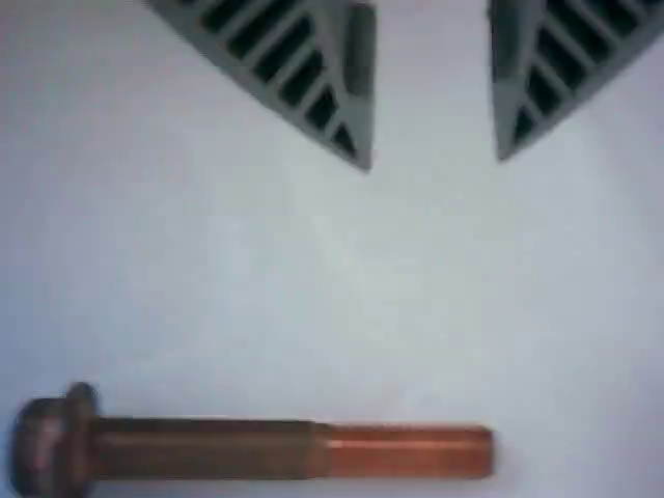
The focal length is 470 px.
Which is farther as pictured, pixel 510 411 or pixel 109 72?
pixel 510 411

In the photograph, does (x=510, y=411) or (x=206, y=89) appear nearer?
(x=206, y=89)

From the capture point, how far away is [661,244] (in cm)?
19.9

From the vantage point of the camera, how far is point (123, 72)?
16.8cm

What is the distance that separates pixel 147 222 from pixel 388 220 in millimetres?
99

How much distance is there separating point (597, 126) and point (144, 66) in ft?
0.55

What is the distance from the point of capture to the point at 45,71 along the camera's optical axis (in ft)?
0.55

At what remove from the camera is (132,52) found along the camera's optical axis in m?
0.17

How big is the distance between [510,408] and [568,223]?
10.1 cm

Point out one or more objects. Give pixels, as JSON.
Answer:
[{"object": "bolt", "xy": [259, 449]}]

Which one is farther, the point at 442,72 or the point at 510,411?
the point at 510,411

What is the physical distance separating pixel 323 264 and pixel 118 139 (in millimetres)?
94

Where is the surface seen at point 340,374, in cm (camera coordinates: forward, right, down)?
(22.9, 1.0, 6.4)

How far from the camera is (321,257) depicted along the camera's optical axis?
0.20 metres

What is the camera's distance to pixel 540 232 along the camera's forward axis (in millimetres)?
198

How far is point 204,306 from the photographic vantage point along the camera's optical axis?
0.21 metres

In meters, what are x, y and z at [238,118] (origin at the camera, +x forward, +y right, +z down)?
(0.175, -0.031, -0.046)

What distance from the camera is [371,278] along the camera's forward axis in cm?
20.8
